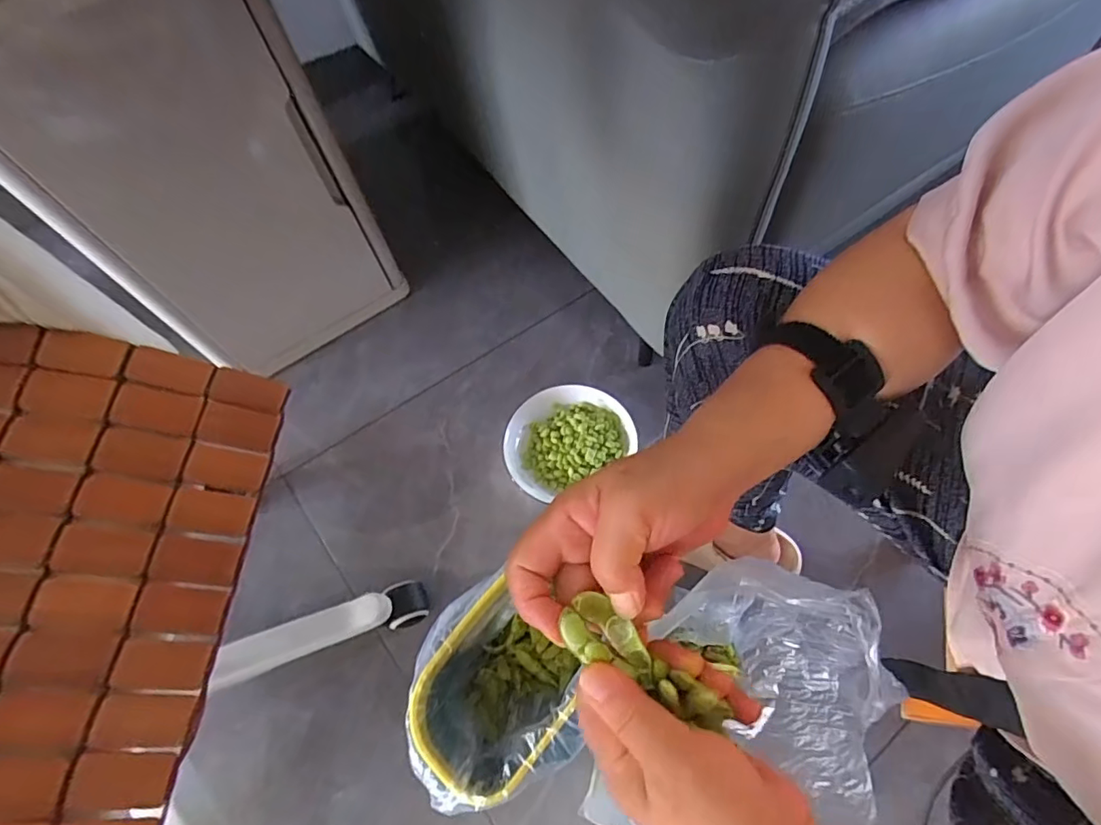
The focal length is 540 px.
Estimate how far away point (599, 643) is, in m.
0.237
